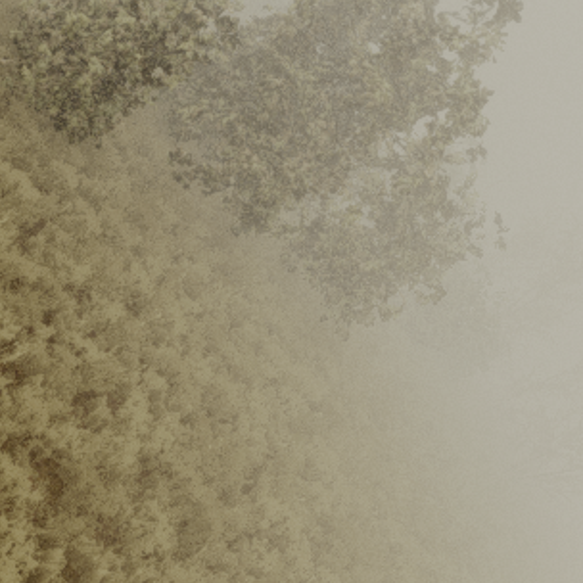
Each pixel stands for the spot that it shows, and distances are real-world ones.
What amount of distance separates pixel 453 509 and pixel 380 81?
1386 centimetres

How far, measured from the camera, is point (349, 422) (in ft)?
50.6

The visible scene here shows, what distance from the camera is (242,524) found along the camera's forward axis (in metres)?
9.06

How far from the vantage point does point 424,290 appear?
3038 cm

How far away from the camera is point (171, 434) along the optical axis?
8.61 m

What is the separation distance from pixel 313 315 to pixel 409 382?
783 cm

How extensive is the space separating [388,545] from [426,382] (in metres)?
13.9

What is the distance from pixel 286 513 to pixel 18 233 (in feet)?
19.0

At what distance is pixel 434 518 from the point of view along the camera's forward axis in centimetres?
1696

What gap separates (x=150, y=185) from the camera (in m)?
12.7

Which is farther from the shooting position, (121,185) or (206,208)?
(206,208)

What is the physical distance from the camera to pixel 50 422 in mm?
6646

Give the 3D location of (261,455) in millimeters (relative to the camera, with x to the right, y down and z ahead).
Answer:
(-543, 2798, 10763)

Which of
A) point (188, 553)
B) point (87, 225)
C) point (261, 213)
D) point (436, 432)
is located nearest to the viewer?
point (188, 553)

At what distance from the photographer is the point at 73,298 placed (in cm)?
853

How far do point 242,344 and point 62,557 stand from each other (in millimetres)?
6506

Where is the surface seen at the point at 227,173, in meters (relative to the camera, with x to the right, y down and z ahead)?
(-1.26, -2.30, 11.68)

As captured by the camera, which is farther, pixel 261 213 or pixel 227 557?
pixel 261 213

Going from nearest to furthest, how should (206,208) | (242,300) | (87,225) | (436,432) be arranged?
(87,225), (242,300), (206,208), (436,432)

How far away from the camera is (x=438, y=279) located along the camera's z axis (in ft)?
55.0

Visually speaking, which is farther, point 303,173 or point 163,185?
point 163,185

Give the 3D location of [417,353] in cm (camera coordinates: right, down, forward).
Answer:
(570, 278, 2881)
